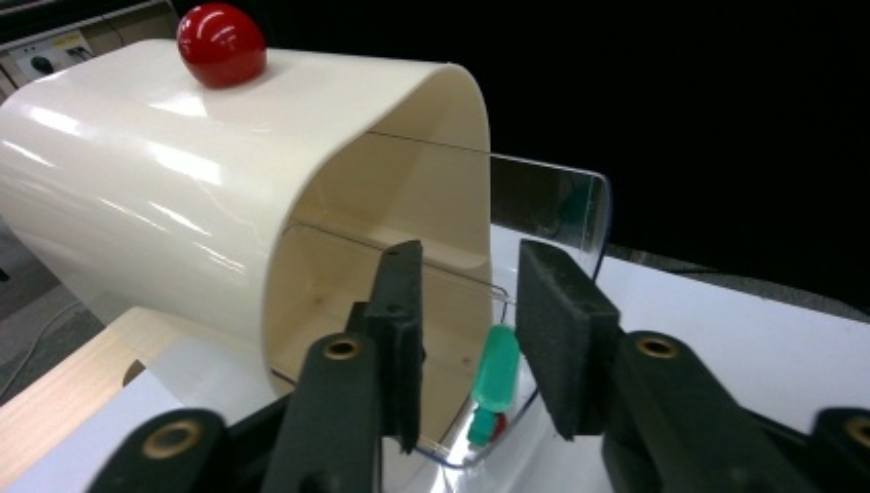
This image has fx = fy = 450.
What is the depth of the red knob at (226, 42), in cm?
13.7
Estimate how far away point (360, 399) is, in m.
0.06
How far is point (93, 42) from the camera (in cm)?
122.5
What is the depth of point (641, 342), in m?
0.07
